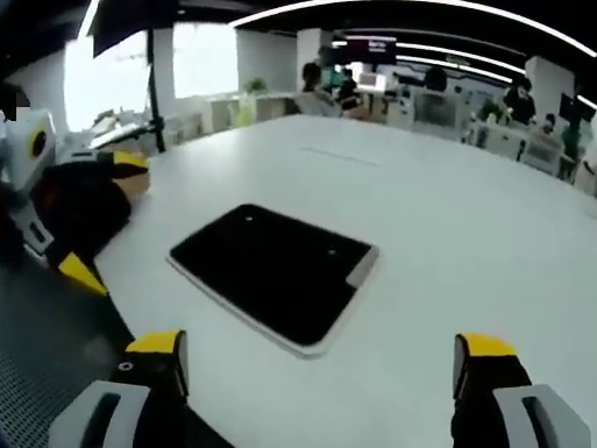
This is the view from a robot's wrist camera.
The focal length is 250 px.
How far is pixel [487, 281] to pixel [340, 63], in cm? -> 424.7 cm
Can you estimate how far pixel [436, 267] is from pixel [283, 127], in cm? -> 90.8 cm
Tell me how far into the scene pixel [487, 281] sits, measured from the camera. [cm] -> 23.1 cm
